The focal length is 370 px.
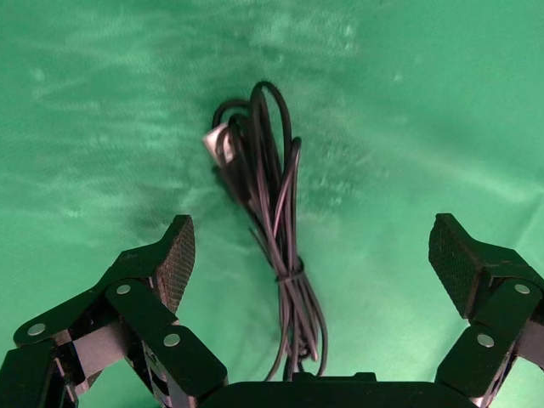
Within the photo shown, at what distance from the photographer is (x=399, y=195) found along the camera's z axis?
17.7cm

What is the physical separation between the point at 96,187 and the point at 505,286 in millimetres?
143

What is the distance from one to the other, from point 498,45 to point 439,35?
0.031 metres

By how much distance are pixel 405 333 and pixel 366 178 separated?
103mm

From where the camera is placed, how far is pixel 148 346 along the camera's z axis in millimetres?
81

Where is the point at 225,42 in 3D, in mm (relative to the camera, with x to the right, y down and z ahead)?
(-17, -59, 137)

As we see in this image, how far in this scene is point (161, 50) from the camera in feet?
0.438

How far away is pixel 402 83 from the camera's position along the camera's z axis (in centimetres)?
15.7

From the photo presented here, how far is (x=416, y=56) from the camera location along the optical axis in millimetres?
154

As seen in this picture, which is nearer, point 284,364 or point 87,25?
point 87,25

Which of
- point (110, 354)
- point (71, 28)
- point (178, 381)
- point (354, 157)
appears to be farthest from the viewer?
point (354, 157)

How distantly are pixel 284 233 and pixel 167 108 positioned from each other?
0.071 meters

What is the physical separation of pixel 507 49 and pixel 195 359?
179mm

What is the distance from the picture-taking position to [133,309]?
0.092m

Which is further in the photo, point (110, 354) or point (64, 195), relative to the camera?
point (64, 195)

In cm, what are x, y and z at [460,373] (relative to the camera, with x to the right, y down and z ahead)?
(3.7, 3.3, 7.0)

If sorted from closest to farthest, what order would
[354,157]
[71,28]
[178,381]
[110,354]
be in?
[178,381] → [110,354] → [71,28] → [354,157]

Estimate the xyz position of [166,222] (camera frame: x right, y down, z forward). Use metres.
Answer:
(-0.044, 0.008, 0.158)

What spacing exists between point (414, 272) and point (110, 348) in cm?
15.5

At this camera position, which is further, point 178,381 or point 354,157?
point 354,157

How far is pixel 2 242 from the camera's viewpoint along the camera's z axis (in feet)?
0.480

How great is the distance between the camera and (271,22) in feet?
0.451

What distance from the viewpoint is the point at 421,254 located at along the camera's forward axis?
19.3 centimetres
